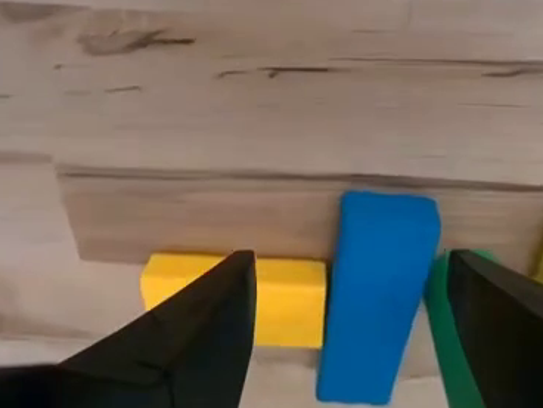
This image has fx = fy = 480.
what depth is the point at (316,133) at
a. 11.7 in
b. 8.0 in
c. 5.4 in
c.
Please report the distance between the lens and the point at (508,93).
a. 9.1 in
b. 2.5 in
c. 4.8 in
c.
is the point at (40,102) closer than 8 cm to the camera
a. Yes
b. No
b.
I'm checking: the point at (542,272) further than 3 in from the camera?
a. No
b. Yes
b.
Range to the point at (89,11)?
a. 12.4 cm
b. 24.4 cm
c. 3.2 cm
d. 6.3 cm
a.
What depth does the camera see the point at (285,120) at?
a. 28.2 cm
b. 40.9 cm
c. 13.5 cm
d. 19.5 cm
c.
